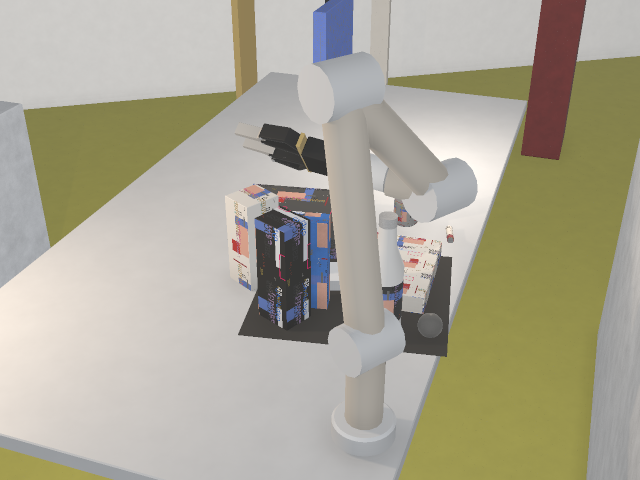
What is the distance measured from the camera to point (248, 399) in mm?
1240

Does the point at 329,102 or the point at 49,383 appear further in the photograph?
the point at 49,383

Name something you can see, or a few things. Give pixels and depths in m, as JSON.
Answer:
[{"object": "box", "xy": [244, 230], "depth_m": 1.441}]

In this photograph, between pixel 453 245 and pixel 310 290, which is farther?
pixel 453 245

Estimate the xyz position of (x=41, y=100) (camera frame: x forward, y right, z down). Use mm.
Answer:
(4491, -1565, -784)

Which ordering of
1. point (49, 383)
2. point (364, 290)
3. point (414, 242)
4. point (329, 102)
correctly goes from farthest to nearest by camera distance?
point (414, 242) > point (49, 383) > point (364, 290) > point (329, 102)

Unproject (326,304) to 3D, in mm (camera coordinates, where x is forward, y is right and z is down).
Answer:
(1442, 12, 116)

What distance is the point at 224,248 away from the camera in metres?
1.636

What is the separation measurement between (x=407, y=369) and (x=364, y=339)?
282 mm

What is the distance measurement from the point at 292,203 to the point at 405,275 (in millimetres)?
296

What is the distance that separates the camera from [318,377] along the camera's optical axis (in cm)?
128.5

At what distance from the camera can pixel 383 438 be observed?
112.4cm

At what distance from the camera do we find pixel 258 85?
249.6cm

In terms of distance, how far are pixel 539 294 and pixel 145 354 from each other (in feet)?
6.212

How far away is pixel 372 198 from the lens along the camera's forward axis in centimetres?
99.9

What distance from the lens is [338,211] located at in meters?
0.996

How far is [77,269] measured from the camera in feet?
5.139

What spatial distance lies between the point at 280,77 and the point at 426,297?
131.6cm
